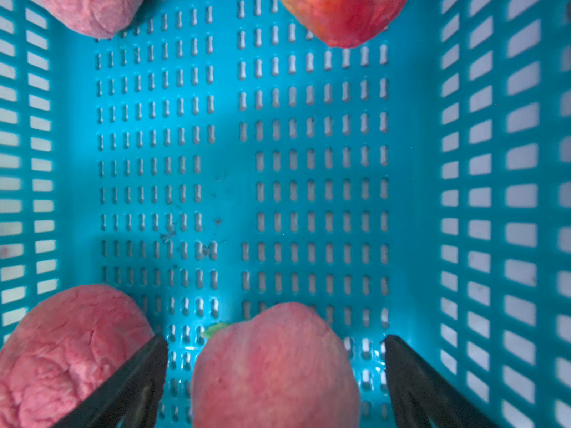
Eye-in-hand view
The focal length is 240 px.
Measured from the camera, the peach located at (276, 370) is eighty-two millimetres away.
The spot at pixel (551, 43) lies at roughly sixty-eight millimetres from the camera.
The distance from the camera to the spot at pixel (196, 54) is one hundred thirty millimetres.
The spot at pixel (160, 94) is farther from the camera than the spot at pixel (334, 351) by thirty-seven millimetres.
The estimated depth of the spot at pixel (339, 353) from the camera is ninety-seven millimetres.
The distance of the spot at pixel (180, 104) from the peach located at (276, 370) is about one hundred thirty-three millimetres.
